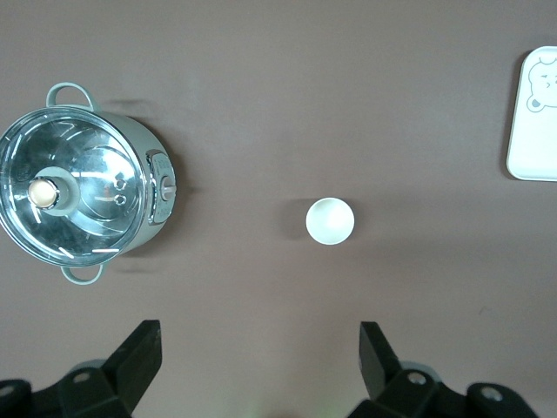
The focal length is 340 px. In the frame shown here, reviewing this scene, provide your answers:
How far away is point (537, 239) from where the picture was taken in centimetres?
61.5

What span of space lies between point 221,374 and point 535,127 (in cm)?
74.7

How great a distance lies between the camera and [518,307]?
638 mm

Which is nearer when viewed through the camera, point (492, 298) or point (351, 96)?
point (351, 96)

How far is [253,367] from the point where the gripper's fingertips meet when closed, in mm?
580

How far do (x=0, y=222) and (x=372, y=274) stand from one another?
24.51 inches

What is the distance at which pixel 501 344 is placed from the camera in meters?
0.651

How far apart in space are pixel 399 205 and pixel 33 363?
2.669 ft

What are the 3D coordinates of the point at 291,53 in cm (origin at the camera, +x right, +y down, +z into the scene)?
(1.9, -27.6, 58.3)

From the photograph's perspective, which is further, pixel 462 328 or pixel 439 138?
pixel 462 328

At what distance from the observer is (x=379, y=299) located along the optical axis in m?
0.648

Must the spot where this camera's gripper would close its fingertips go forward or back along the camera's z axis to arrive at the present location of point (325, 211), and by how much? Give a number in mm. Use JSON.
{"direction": "forward", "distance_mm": 391}

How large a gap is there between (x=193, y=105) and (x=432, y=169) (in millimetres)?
445

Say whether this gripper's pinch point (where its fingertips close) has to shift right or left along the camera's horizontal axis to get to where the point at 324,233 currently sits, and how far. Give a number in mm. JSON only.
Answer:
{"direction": "right", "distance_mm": 81}

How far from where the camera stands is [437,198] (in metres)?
0.612

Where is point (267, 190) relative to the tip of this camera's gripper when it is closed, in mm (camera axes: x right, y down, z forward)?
(-15, -104, 460)

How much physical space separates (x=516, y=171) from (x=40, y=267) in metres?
0.916

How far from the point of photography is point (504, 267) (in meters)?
0.627

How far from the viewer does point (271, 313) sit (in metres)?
0.663

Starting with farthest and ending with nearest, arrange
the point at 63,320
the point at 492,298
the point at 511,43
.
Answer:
the point at 63,320, the point at 492,298, the point at 511,43

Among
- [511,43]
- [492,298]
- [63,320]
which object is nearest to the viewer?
[511,43]

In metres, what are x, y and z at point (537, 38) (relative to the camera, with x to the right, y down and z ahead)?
(0.430, -0.292, 0.562)

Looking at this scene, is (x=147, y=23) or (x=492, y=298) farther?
(x=492, y=298)

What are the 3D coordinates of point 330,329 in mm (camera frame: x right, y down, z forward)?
(97, 230, 663)

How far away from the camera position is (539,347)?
25.54 inches

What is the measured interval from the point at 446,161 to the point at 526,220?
18.6 centimetres

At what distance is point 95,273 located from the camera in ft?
2.174
